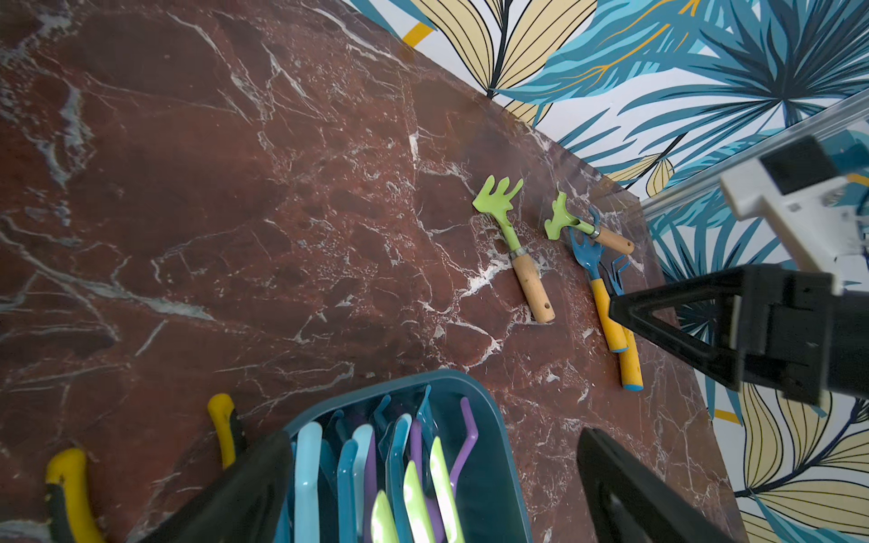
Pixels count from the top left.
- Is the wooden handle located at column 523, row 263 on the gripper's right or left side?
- Looks like right.
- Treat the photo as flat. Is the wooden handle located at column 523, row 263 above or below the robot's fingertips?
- In the photo, the wooden handle located at column 523, row 263 is above the robot's fingertips.
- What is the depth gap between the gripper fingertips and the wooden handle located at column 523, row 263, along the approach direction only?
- Approx. 271 millimetres.
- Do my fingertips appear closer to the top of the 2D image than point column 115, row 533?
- Yes.
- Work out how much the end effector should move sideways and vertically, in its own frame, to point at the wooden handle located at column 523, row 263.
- You'd move 109 millimetres right and 72 millimetres down.
